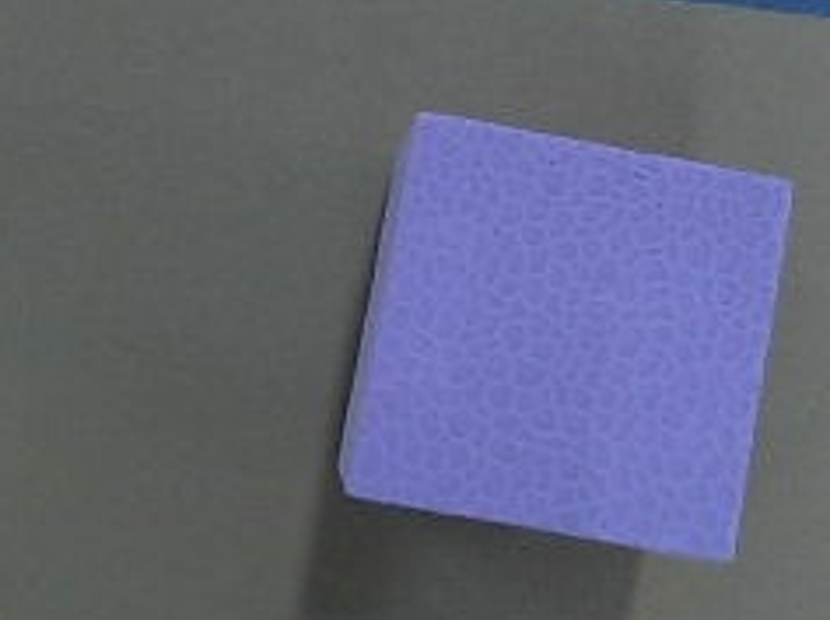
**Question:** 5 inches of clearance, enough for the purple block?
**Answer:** yes

